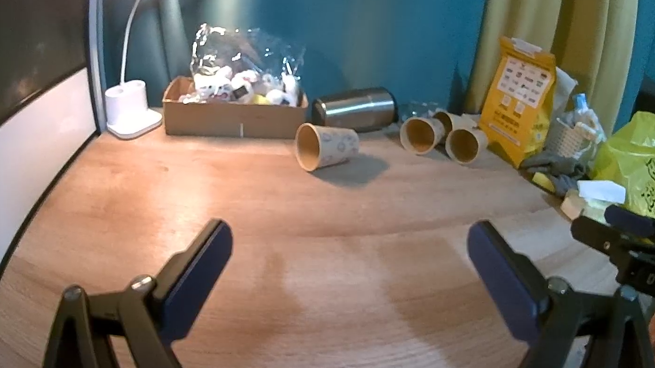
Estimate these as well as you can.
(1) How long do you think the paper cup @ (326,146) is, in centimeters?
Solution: Looks like 10.1 cm.
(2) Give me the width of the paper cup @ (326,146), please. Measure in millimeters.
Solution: Around 61 mm across.
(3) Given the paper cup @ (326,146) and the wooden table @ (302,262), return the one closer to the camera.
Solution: That would be the wooden table.
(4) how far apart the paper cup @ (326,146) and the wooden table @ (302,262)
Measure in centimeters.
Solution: Somewhere around 18.0 cm.
